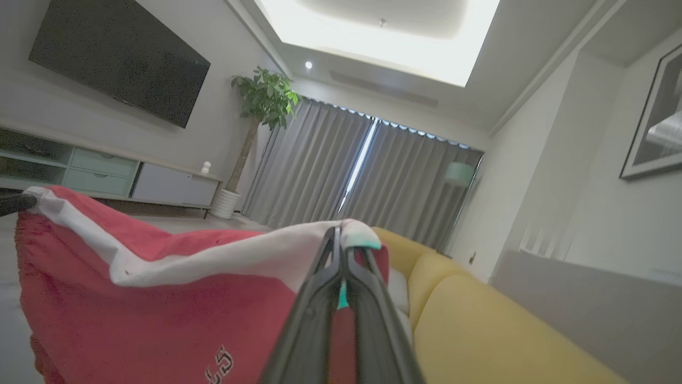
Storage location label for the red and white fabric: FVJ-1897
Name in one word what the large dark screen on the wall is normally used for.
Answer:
Watching
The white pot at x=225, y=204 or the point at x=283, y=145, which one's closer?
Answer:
The white pot at x=225, y=204.
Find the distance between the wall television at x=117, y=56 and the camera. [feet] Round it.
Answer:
6 ft.
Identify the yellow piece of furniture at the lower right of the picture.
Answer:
It is a yellow sofa.
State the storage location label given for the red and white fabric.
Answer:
FVJ-1897
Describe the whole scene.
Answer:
A gripper holds up a red and white piece of fabric in a living room. A yellow sofa is on the right, and a wall-mounted television hangs above a low cabinet on the left. A tall leafy plant stands near closed grey curtains at the back.
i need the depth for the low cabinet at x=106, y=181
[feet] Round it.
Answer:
6 ft.
